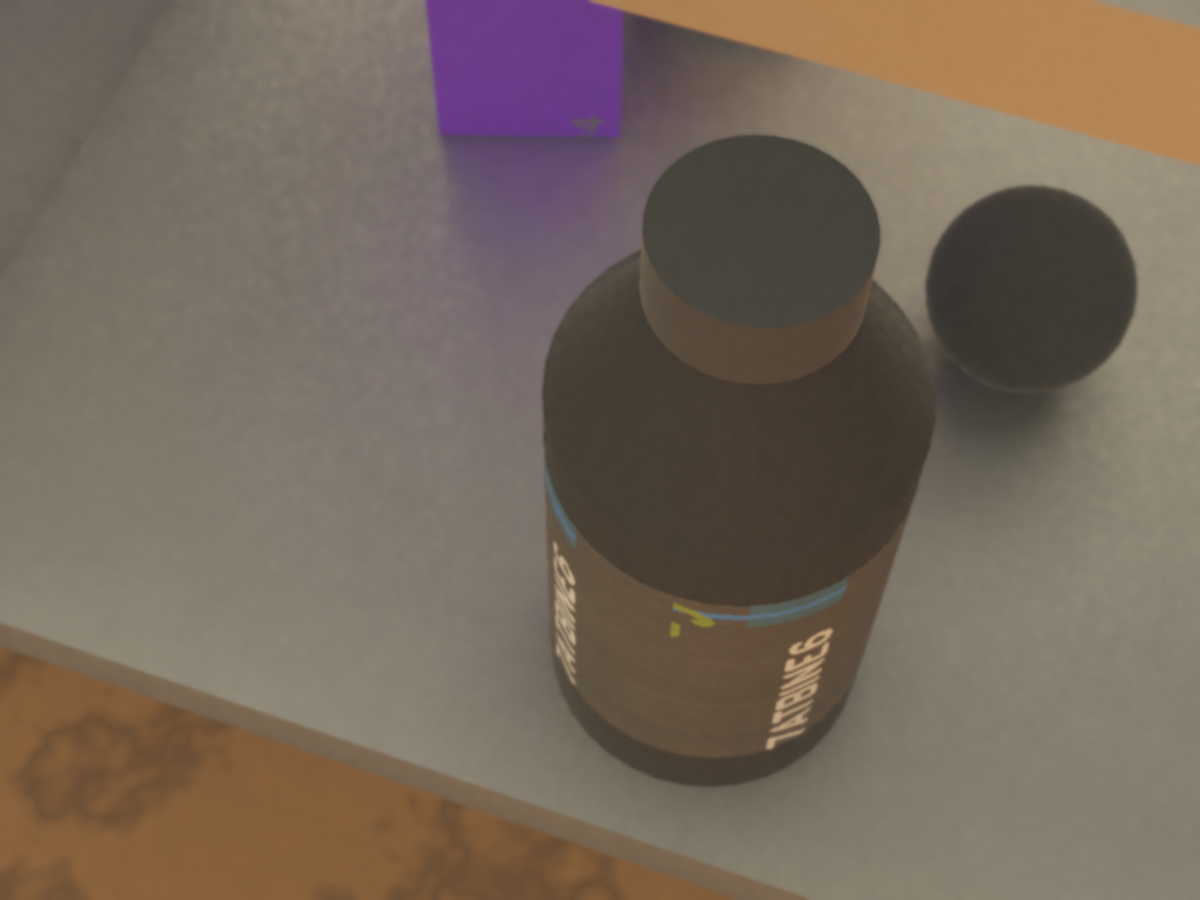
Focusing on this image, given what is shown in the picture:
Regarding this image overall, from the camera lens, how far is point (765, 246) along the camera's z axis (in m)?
0.238

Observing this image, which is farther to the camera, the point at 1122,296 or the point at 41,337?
the point at 41,337

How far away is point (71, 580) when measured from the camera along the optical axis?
14.00 inches

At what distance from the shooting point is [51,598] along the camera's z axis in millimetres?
354

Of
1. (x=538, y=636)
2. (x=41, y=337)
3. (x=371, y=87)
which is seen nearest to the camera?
(x=538, y=636)

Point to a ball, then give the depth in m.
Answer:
(1031,289), 0.346 m

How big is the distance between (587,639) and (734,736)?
0.103 ft

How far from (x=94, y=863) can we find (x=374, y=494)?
8.4cm

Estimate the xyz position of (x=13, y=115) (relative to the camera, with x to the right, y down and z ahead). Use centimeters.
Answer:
(-11.5, -6.6, 37.4)

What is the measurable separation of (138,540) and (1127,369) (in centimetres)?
19.7

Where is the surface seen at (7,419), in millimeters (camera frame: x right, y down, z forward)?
(-116, -6, 373)

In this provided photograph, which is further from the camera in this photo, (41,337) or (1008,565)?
(41,337)

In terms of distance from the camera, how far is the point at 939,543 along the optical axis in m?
0.361

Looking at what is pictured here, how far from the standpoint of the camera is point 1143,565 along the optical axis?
359mm

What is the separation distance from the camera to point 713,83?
16.37 inches

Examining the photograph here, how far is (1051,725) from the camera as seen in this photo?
0.343 m

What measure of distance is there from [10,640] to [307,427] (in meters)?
0.069

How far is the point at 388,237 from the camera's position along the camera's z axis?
1.295 ft
